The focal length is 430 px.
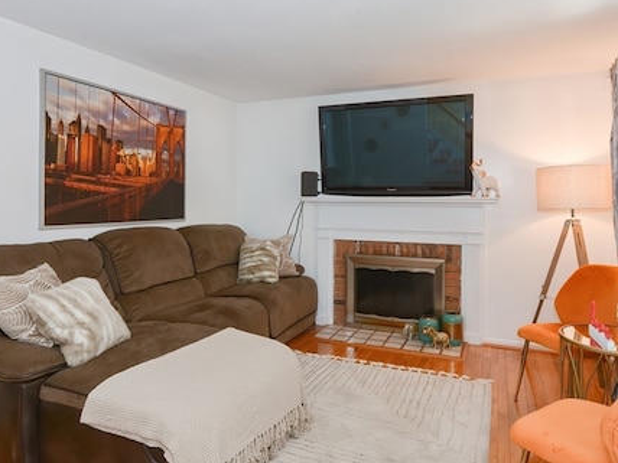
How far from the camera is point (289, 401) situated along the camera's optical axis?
2.21 meters

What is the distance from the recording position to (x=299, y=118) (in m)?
4.57

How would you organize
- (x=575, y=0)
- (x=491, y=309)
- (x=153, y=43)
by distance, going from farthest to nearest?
(x=491, y=309)
(x=153, y=43)
(x=575, y=0)

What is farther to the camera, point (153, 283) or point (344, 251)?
point (344, 251)

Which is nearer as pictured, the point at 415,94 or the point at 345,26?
the point at 345,26

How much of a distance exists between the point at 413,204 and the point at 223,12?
243cm

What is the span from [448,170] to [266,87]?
73.7 inches

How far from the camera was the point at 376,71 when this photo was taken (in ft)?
11.7

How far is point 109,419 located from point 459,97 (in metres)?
3.36

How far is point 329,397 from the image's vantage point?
287cm

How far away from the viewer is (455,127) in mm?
3708

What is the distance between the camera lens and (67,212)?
2942mm

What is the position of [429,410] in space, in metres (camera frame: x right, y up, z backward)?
(0.73, -1.08, -2.72)

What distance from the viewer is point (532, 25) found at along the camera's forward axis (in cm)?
260

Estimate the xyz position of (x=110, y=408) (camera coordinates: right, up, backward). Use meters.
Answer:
(-0.77, -0.68, -1.72)

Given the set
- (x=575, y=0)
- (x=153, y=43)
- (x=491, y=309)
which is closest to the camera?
(x=575, y=0)

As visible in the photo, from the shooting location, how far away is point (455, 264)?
403 centimetres

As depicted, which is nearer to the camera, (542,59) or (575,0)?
(575,0)

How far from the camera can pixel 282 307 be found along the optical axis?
363 centimetres

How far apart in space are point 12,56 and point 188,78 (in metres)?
1.49

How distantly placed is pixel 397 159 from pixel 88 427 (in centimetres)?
314

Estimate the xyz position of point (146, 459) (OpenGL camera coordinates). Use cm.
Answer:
(-61, -85, -169)

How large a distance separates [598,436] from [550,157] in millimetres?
2670
